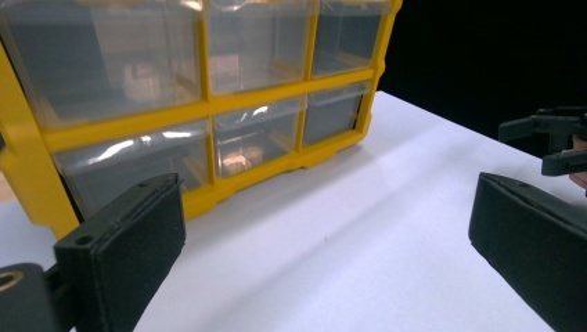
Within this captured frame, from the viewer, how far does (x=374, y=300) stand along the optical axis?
10.16 inches

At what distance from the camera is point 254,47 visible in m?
0.274

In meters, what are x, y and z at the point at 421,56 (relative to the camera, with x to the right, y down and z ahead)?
(0.464, -0.401, 1.086)

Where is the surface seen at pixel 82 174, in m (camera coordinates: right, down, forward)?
(-0.162, 0.007, 0.228)

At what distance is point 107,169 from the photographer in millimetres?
239

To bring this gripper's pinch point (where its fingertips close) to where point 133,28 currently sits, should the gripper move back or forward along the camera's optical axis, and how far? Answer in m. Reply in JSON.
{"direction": "forward", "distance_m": 0.086}

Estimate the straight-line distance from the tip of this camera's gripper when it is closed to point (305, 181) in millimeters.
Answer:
269

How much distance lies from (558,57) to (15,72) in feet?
3.735

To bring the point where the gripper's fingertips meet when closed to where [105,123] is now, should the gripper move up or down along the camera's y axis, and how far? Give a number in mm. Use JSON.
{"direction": "up", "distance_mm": 38}

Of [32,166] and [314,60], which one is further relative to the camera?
[314,60]

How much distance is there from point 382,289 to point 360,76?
0.847ft

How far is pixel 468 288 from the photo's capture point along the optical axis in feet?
0.916

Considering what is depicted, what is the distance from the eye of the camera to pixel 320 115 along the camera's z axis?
1.274 feet

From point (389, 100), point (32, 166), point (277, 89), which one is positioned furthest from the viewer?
point (389, 100)

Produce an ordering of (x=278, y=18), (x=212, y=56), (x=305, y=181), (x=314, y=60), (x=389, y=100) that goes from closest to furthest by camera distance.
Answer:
(x=212, y=56), (x=278, y=18), (x=314, y=60), (x=305, y=181), (x=389, y=100)

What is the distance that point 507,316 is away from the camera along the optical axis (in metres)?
0.261

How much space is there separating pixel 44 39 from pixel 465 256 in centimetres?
39.0

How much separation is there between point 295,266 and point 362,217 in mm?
104

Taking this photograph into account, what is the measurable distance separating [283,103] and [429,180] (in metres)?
0.240

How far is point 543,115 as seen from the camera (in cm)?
39.2

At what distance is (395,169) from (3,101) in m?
0.406

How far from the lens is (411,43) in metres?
1.093

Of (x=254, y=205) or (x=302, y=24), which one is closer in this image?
(x=302, y=24)

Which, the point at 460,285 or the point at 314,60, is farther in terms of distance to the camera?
the point at 314,60

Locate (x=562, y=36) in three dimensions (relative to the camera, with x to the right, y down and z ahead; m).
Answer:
(0.729, -0.352, 0.811)

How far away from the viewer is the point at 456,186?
0.414 m

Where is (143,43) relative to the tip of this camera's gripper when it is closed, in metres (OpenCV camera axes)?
(-0.115, -0.094, 0.096)
